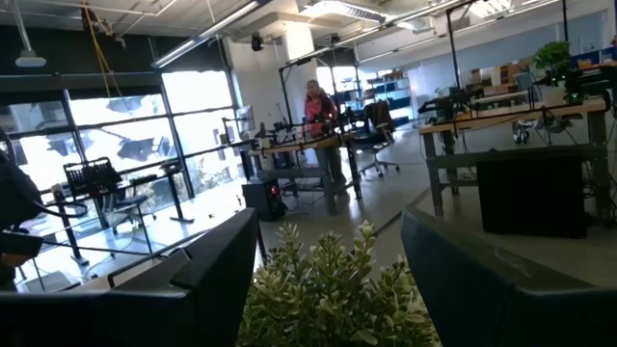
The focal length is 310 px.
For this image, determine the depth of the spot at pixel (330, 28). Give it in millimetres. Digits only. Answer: 4764
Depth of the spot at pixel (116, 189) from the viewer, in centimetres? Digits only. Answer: 349.8
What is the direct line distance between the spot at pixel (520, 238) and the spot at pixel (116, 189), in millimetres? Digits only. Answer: 3868
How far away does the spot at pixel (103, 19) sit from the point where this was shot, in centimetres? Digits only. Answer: 362.9
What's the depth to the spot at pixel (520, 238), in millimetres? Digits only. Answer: 2177
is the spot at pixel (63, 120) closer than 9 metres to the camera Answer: yes
